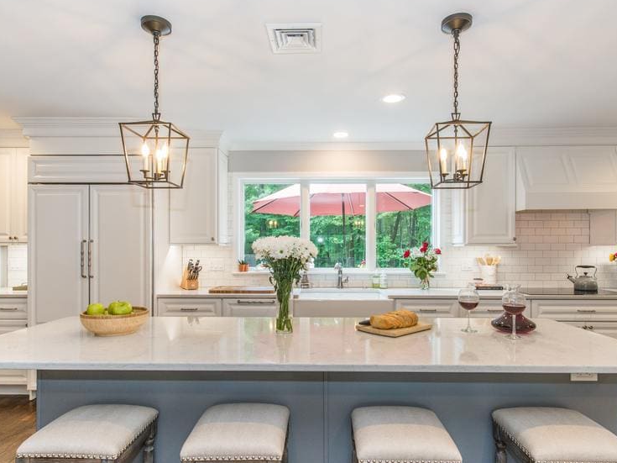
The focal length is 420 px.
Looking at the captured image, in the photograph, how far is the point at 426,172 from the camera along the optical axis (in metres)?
4.53

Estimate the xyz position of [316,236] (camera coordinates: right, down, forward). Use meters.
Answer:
(0.09, 0.06, 4.76)

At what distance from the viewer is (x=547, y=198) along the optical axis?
3870 millimetres

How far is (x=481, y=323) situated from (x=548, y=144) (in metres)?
2.49

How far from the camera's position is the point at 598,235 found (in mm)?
4163

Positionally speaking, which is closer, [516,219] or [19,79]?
[19,79]

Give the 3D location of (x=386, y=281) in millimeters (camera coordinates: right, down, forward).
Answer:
(848, 542, 4529)

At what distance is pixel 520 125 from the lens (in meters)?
3.89

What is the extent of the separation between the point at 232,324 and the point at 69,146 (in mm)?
2566

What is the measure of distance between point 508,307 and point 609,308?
7.83 ft

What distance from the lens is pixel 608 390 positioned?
6.09ft

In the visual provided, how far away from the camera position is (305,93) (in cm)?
313

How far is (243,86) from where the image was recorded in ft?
9.92

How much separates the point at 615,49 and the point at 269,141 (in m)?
2.98

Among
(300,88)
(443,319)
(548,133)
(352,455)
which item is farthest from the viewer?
(548,133)

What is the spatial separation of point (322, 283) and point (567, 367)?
3.20 m

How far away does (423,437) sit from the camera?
1.51 meters

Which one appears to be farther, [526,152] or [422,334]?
[526,152]

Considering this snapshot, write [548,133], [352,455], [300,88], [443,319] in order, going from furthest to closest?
[548,133] → [300,88] → [443,319] → [352,455]

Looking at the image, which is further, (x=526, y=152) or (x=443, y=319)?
(x=526, y=152)

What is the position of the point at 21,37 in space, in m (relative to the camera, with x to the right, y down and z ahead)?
(-1.54, -1.04, 2.32)

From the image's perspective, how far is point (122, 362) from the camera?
62.5 inches

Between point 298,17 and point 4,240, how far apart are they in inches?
145
